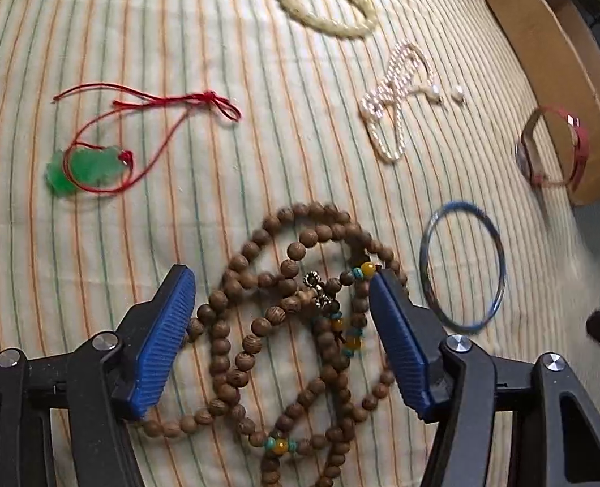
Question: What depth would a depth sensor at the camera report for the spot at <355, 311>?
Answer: I'd estimate 13.7 centimetres.

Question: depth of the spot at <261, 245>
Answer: The spot at <261, 245> sits about 12.8 centimetres away.

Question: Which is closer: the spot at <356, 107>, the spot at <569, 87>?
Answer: Closer: the spot at <356, 107>

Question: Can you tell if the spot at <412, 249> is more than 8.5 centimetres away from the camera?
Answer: yes

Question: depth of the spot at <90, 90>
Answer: The camera is 11.0 centimetres from the spot at <90, 90>.

